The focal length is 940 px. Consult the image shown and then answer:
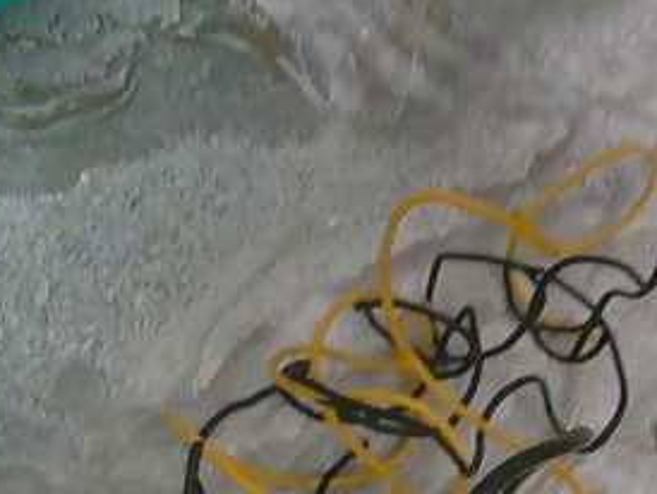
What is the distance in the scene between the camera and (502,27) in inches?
10.28

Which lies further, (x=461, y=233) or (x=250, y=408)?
(x=461, y=233)

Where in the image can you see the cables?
(416,384)

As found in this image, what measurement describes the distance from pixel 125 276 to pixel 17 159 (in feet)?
0.13

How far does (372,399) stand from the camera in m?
0.21

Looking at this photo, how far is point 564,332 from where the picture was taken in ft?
0.73

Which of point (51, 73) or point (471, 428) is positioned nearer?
point (471, 428)

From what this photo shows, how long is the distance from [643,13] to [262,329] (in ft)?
0.49

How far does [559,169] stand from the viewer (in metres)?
0.24

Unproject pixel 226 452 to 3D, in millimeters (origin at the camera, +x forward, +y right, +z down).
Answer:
(199, -21, 43)

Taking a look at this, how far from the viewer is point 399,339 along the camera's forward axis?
0.707ft

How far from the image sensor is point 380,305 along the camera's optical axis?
0.718 ft

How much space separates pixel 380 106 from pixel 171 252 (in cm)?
6.7

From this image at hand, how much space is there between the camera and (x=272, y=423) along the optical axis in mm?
203

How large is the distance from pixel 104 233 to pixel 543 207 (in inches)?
4.22

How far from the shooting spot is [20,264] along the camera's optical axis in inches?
8.29

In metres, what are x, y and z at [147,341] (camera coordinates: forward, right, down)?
(0.207, -0.039, 0.021)

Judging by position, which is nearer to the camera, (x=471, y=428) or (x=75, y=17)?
(x=471, y=428)
